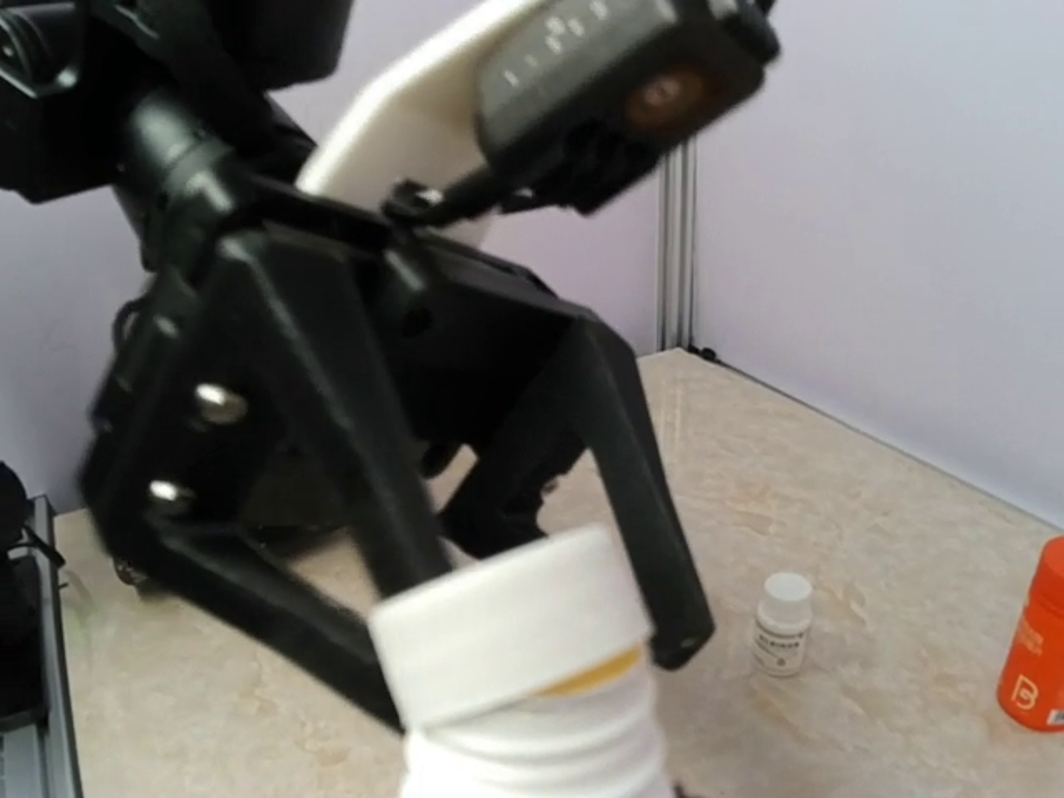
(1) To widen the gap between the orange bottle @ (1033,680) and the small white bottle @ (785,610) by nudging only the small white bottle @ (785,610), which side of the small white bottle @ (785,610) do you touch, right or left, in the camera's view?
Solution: Right
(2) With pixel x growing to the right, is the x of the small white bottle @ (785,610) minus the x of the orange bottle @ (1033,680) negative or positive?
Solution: Negative
